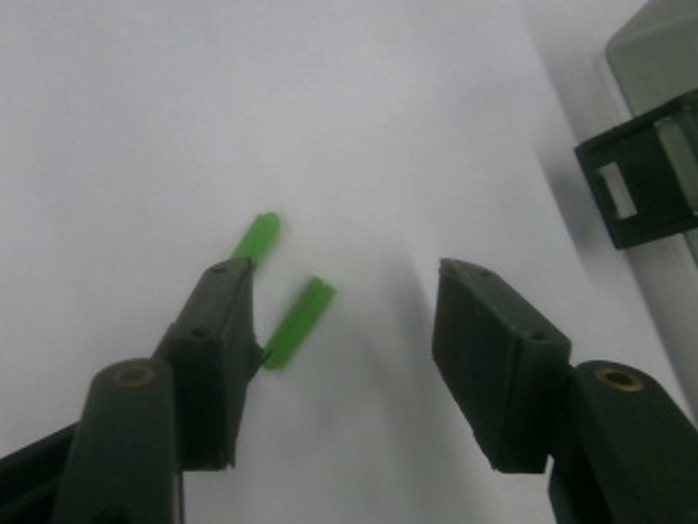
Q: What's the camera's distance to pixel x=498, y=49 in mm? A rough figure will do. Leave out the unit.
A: 129
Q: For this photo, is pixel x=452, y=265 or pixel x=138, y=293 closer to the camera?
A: pixel x=452, y=265
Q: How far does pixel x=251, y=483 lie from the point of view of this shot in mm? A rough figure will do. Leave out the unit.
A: 115
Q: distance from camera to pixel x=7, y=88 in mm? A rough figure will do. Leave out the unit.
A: 119
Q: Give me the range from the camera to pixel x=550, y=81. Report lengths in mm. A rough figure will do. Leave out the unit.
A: 129
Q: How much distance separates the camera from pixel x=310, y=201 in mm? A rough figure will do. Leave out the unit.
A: 122
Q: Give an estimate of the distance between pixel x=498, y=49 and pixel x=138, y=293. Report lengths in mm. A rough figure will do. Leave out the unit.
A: 114
